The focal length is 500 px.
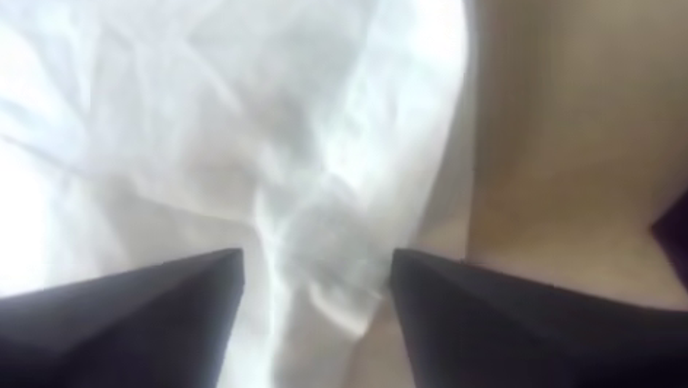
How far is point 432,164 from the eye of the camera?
4.82 inches

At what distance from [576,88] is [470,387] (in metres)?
0.083

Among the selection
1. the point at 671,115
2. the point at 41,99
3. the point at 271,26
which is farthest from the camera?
the point at 41,99

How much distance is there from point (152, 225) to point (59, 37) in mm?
84

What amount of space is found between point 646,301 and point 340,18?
113 millimetres

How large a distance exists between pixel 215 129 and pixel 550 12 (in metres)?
0.099

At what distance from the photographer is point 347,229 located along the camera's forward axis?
0.121m

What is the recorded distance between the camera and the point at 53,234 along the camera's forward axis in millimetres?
160

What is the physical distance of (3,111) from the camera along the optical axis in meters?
0.169

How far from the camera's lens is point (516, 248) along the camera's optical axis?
0.123 m

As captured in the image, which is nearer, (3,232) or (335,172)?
(335,172)

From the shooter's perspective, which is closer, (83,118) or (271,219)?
(271,219)

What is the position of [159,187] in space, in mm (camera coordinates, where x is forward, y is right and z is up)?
(146, -56, 1)

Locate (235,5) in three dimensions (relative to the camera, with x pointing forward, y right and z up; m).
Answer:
(0.139, -0.032, 0.056)

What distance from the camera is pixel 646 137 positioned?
0.114 m

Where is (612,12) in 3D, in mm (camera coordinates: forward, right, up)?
(115, 74, 47)

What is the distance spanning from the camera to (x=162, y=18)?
0.146 m

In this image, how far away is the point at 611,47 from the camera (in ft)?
0.380

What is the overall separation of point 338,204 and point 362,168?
10 mm

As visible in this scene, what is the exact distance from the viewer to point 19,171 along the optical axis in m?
0.166

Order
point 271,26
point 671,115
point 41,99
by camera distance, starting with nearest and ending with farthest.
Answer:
point 671,115 < point 271,26 < point 41,99

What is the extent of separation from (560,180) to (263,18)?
0.306ft

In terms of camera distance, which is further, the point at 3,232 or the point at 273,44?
the point at 3,232
